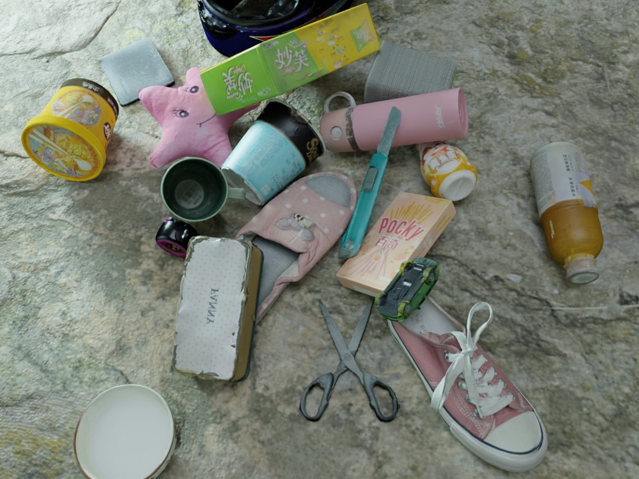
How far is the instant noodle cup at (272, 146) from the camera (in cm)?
85.1
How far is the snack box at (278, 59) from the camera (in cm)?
86.1
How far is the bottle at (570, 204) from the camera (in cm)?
77.8
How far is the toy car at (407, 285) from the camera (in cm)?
71.0
